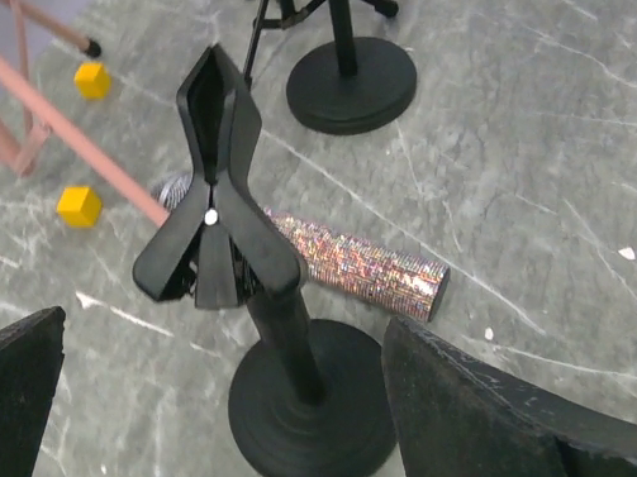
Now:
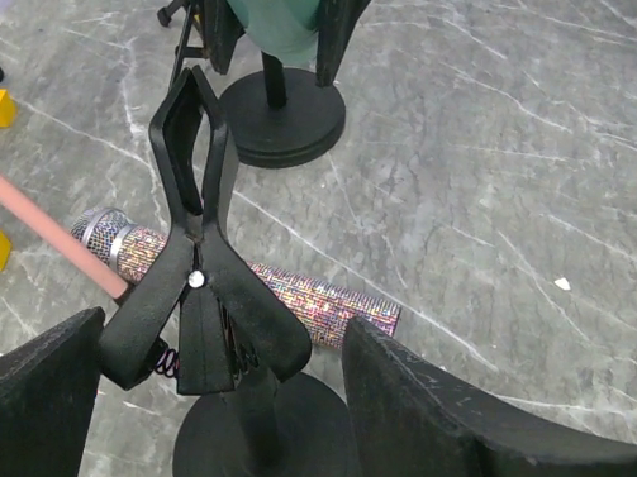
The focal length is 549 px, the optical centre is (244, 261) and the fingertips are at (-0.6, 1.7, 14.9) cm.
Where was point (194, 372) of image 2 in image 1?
[211, 293]
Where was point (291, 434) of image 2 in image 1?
[334, 380]
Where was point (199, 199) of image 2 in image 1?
[217, 152]
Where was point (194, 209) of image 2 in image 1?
[213, 160]
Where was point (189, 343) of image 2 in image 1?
[204, 269]
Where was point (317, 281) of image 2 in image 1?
[372, 242]
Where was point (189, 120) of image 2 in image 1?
[215, 88]
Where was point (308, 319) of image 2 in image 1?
[355, 275]
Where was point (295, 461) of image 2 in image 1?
[335, 403]
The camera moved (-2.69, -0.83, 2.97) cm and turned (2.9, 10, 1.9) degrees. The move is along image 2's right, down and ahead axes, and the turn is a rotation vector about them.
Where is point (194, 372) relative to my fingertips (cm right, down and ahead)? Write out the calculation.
Match in image 1: (211, 293)
Lens distortion: small
Without the rotation = (211, 293) rotated by (-2.9, -10, -1.9) degrees = (114, 325)
Parallax in x = 114 - 194 = -80 px
Pixels from centre = 114 - 244 = -130 px
Depth = (focal length × move right - pixels from centre × move ahead) / parallax = (549 × (-2.69) - (-130) × 2.97) / (-80) = (-1476.81 - (-386.1)) / (-80) = -1090.71 / (-80) = 13.6 cm
Right of the camera = (x - centre x) × depth / focal length = (194 - 244) × 13.6 / 549 = -1.2 cm
Down from the camera = (y - centre y) × depth / focal length = (372 - 261) × 13.6 / 549 = 2.7 cm
Offset = (right, down, depth) - fingertips = (-1.2, 2.7, 13.6) - (-0.6, 1.7, 14.9) = (-0.6, 1.0, -1.3) cm
Between the fingers? yes
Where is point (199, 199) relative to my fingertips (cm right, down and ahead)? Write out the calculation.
Match in image 1: (217, 152)
Lens distortion: small
Without the rotation = (217, 152) rotated by (-2.9, -10, -1.9) degrees = (117, 181)
Parallax in x = 117 - 199 = -82 px
Pixels from centre = 117 - 244 = -127 px
Depth = (focal length × move right - pixels from centre × move ahead) / parallax = (549 × (-2.69) - (-127) × 2.97) / (-82) = (-1476.81 - (-377.19)) / (-82) = -1099.62 / (-82) = 13.4 cm
Right of the camera = (x - centre x) × depth / focal length = (199 - 244) × 13.4 / 549 = -1.1 cm
Down from the camera = (y - centre y) × depth / focal length = (199 - 261) × 13.4 / 549 = -1.5 cm
Offset = (right, down, depth) - fingertips = (-1.1, -1.5, 13.4) - (-0.6, 1.7, 14.9) = (-0.5, -3.2, -1.5) cm
Between the fingers? no
